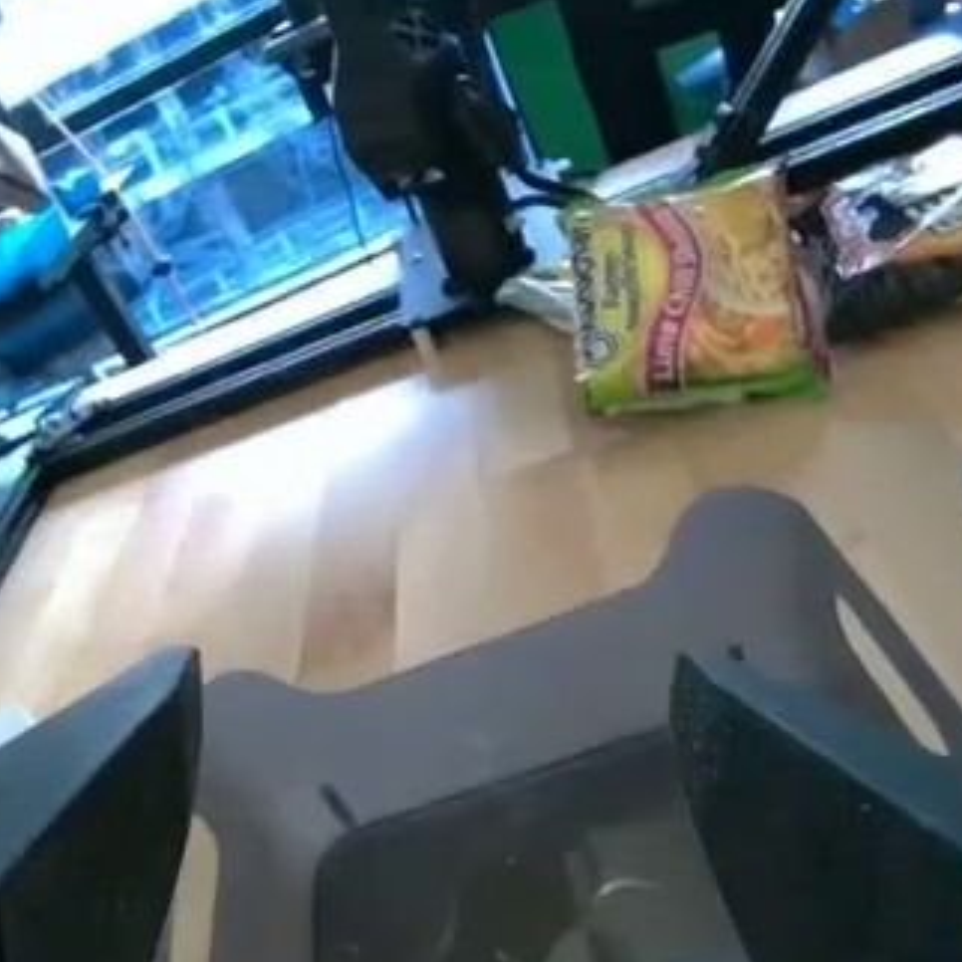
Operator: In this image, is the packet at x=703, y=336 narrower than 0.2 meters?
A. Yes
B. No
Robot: A.
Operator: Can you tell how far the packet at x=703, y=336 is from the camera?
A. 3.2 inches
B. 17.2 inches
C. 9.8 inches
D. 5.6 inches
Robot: B.
